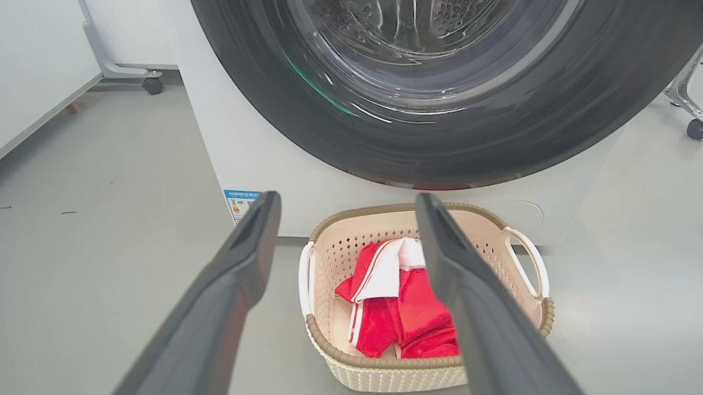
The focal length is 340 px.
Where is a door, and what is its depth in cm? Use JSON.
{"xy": [451, 42], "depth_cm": 41.0}
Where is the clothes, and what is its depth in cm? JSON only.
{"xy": [396, 312], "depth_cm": 44.6}
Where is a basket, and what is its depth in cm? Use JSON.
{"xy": [389, 363], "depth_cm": 33.6}
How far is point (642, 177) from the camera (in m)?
0.783
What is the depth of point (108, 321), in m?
0.519
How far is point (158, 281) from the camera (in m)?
0.575
